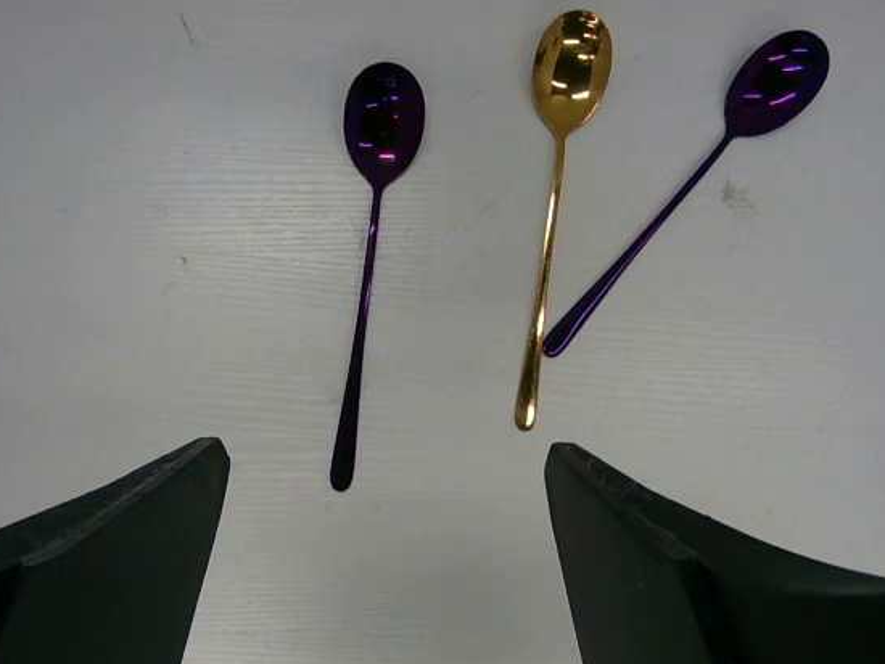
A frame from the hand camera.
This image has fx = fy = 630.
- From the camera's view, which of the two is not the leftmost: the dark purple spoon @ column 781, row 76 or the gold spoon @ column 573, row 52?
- The dark purple spoon
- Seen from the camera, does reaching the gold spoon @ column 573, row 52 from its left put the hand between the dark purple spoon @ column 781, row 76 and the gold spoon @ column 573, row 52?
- No
